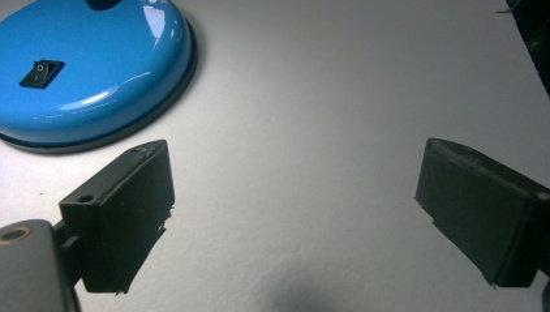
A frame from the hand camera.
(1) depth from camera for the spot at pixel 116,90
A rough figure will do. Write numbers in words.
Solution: sixteen centimetres
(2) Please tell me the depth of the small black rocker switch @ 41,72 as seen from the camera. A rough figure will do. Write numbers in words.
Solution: sixteen centimetres
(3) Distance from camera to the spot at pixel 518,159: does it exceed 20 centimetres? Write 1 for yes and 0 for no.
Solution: 0
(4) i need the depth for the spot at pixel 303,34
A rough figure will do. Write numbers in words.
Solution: twenty-one centimetres
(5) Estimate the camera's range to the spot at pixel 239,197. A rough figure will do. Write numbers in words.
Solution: fourteen centimetres
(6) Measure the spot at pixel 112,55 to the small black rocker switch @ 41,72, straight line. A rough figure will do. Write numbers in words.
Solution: four centimetres
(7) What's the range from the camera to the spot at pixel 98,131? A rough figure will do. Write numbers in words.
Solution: sixteen centimetres
